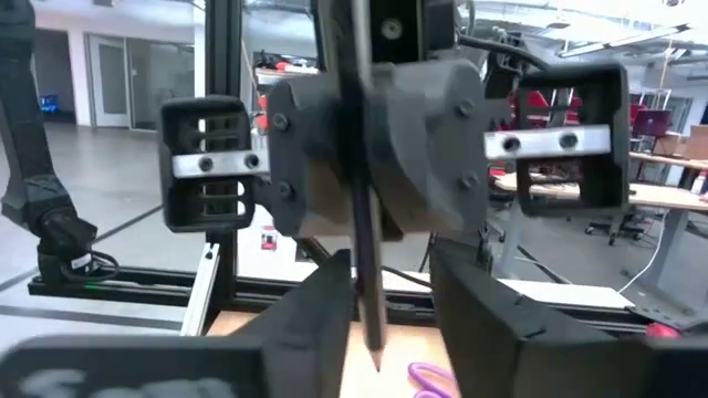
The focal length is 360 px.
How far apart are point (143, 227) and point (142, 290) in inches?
104.69

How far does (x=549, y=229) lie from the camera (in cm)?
382.7

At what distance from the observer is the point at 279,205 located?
12.2 centimetres

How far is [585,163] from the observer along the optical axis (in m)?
0.14

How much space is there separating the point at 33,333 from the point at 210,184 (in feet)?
6.99

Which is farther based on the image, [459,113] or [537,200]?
[537,200]

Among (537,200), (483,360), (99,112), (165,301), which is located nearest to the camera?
(483,360)

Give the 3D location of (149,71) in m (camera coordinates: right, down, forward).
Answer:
(-2.626, -1.643, 4.531)

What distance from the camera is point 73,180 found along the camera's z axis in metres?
3.58

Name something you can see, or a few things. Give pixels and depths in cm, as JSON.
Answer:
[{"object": "thin dark pencil", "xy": [364, 222], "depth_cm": 10.5}]

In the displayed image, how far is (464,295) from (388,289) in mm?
546

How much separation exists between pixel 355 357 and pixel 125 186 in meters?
3.95

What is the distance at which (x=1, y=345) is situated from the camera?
1.54 metres

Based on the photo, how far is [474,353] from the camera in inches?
2.97

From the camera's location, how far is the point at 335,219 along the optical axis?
0.364 ft

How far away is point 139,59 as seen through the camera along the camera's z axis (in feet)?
14.73

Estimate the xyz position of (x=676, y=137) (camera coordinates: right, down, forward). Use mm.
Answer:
(2880, -563, 3192)

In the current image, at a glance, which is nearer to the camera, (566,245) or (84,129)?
(566,245)
